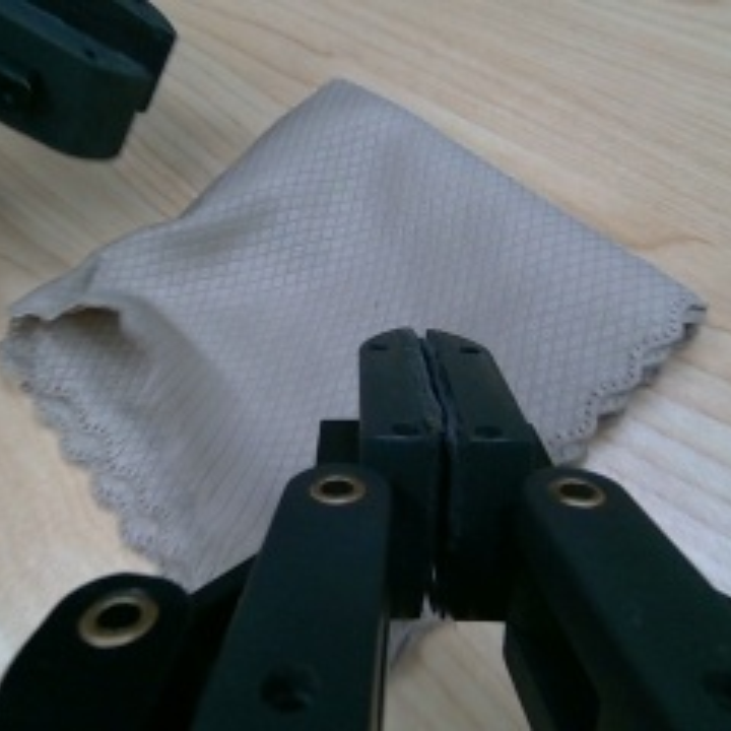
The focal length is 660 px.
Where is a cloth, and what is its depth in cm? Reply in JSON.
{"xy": [357, 236], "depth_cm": 17.3}
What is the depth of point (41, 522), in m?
0.146
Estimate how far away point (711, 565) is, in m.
0.124
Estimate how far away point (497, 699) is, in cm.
11.6
